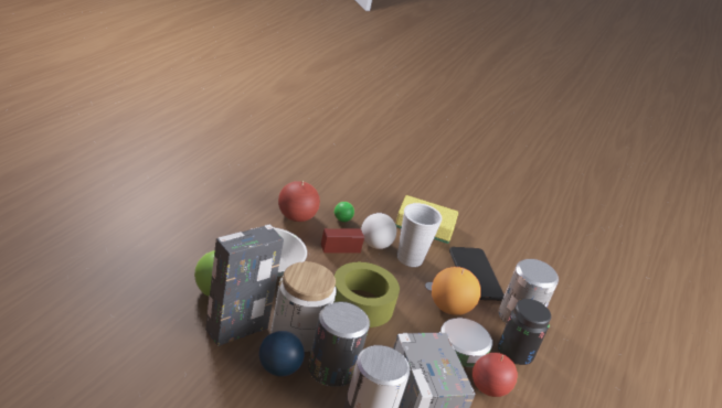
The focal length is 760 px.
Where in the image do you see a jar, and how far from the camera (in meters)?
(303, 300), 1.111 meters

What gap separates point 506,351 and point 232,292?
462mm

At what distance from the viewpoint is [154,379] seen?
1069 mm

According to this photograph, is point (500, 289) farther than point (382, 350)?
Yes

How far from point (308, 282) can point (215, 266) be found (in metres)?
0.138

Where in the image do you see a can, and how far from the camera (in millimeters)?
(529, 286), 1263 millimeters

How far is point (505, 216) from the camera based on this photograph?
162.4cm

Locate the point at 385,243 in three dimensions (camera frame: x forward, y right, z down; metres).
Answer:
(1.403, 0.046, 0.073)

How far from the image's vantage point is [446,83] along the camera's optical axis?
85.09 inches

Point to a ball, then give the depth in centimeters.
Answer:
[282,353], 108.2 centimeters

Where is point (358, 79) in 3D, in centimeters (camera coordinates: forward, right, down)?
(205.8, -0.7, -33.7)

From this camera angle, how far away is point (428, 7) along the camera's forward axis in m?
2.695

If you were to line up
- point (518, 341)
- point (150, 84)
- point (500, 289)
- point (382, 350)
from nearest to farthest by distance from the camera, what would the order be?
point (382, 350), point (518, 341), point (500, 289), point (150, 84)

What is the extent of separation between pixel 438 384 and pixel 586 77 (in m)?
1.638

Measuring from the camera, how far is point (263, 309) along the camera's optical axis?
1.164m

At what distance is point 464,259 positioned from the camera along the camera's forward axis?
1.448m

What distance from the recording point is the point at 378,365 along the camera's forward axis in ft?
3.364

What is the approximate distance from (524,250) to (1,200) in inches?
38.96

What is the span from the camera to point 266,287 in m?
1.139

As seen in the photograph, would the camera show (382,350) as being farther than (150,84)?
No
